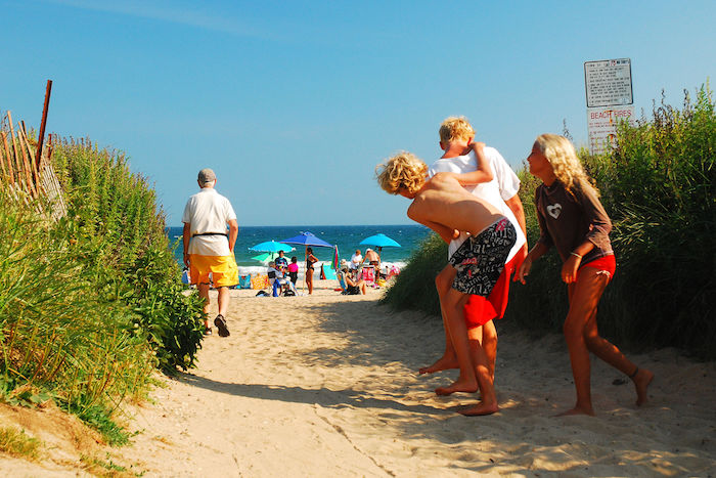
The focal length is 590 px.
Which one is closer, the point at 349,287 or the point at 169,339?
the point at 169,339

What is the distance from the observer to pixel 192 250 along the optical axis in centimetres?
647

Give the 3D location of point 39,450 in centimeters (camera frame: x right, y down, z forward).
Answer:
(-129, 86, 237)

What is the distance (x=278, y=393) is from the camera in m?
4.71

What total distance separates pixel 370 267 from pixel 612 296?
1518 cm

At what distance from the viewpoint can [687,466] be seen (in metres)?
3.07

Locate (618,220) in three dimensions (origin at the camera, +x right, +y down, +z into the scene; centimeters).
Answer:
(243, -17, 548)

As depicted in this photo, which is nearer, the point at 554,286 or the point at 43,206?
the point at 43,206

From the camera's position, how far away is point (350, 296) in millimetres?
12516

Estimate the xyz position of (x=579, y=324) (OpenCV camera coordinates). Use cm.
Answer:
(142, 55, 376)

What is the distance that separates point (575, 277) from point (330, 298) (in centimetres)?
904

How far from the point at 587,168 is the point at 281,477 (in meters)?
5.48

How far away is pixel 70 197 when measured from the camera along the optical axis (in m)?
4.96

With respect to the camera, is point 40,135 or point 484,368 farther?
point 40,135

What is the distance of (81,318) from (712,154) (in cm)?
497

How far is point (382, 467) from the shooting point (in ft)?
10.2

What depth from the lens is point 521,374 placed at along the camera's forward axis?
544 cm

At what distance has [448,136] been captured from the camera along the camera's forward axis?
4.33 metres

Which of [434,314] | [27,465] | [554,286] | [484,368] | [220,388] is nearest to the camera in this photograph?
[27,465]

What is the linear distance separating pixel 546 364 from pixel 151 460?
13.2 ft

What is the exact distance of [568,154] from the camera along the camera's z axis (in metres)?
3.79

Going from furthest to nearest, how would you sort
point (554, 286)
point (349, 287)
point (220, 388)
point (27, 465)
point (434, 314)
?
point (349, 287) > point (434, 314) > point (554, 286) > point (220, 388) > point (27, 465)

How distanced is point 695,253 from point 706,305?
436mm
